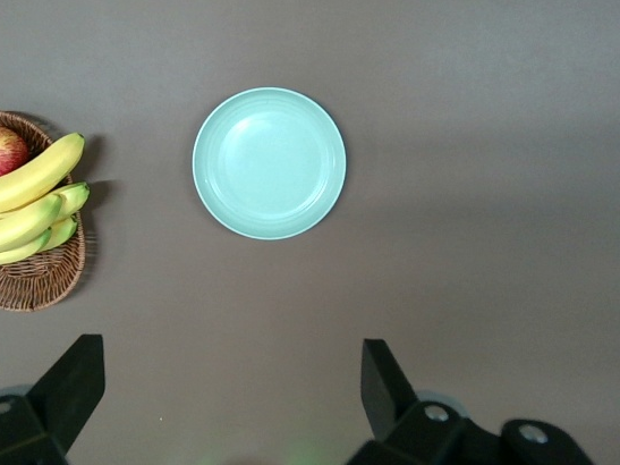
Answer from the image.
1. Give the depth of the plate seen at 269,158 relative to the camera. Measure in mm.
587mm
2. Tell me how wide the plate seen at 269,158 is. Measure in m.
0.197m
